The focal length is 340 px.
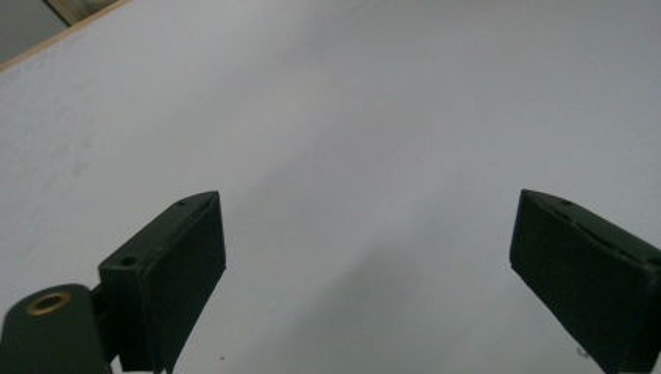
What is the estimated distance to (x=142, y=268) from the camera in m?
0.062

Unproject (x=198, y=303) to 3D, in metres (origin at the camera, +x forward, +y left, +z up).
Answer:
(0.083, 0.032, -0.029)

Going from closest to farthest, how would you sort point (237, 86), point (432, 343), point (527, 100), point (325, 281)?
point (432, 343)
point (325, 281)
point (527, 100)
point (237, 86)

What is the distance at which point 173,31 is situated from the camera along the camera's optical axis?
11.07 inches

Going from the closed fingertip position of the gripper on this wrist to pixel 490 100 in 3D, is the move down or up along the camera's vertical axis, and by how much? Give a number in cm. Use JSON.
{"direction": "up", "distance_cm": 5.2}

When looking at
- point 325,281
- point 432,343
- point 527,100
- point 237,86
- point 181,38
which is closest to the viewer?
point 432,343

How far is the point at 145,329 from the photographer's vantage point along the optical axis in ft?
0.208

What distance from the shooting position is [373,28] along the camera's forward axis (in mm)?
228

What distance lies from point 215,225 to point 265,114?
5.09 inches

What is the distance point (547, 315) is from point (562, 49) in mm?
147

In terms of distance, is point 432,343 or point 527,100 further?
point 527,100

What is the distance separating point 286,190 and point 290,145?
30 mm

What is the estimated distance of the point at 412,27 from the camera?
0.221m

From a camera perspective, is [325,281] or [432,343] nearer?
[432,343]

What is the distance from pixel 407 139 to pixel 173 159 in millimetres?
140

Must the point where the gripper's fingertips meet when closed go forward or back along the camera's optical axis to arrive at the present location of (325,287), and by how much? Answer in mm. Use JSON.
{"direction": "forward", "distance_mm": 35}

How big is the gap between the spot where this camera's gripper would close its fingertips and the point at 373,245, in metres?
0.046

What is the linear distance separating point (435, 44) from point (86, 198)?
23.5 centimetres

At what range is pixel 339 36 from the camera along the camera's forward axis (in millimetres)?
232

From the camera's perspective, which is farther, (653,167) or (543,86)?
(543,86)

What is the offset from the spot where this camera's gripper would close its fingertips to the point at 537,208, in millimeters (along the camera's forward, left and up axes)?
(-26, -43, 1)

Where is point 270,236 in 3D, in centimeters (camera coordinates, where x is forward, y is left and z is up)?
(16.6, 2.9, -2.5)

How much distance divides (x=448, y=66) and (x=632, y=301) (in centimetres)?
16.4

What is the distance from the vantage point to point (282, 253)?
0.160 metres

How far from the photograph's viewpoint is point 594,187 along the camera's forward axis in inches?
5.70

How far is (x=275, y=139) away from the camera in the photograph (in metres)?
0.197

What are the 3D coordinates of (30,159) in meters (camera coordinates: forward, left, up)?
(0.236, 0.210, 0.019)
